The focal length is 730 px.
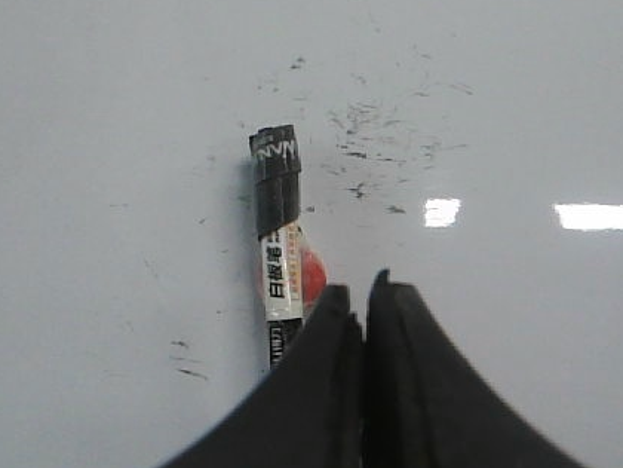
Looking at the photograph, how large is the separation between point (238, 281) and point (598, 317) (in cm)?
16.0

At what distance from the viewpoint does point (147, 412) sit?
33.7 cm

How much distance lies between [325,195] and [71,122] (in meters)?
0.123

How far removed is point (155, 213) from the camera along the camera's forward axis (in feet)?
1.111

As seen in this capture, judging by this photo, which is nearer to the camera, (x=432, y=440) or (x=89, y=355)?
(x=432, y=440)

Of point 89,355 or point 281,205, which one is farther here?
point 89,355

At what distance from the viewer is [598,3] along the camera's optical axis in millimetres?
320

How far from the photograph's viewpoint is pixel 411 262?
0.325 meters

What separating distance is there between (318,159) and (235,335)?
86 millimetres

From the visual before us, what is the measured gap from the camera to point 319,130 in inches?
13.04

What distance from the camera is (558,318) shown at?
0.316 meters

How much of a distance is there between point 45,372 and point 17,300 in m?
0.035

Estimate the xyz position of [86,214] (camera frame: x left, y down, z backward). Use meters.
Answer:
(0.102, -0.009, -0.343)

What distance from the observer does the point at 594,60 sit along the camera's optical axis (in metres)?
0.319

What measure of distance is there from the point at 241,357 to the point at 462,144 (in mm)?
137

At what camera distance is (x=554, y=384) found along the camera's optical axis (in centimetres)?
31.6

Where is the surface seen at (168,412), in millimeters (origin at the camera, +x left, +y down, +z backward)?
(62, 77, -336)

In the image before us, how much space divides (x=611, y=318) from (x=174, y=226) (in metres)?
0.199

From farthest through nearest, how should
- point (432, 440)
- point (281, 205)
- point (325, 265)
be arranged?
point (325, 265) > point (281, 205) > point (432, 440)

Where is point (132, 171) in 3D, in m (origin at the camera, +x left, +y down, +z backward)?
(0.081, -0.029, -0.341)

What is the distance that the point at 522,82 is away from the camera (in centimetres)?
32.2

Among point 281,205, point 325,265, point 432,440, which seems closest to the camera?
point 432,440

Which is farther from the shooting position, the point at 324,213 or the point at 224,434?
the point at 324,213
